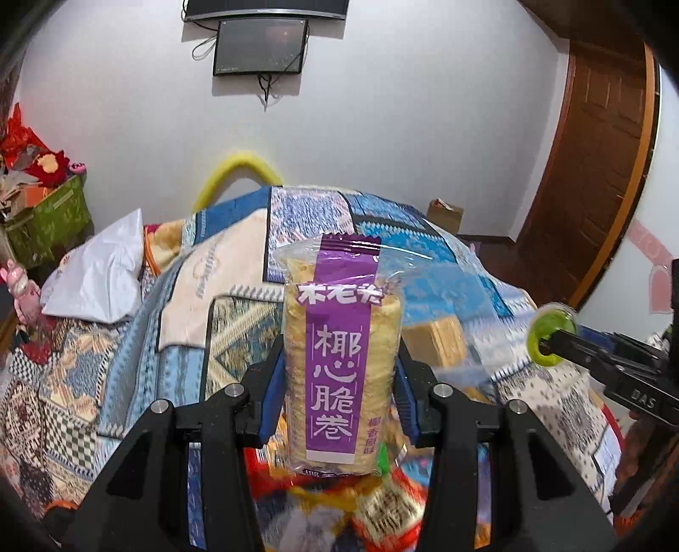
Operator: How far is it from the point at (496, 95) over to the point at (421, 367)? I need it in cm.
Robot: roughly 181.7 cm
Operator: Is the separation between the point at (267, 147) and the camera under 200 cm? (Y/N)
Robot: Y
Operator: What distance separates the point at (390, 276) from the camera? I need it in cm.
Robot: 9.3 cm or so.
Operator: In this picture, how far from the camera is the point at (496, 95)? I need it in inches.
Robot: Looks like 44.3 in.
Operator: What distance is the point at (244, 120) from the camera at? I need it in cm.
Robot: Maybe 100.2 cm.
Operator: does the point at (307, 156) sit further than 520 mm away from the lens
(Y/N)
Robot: Y
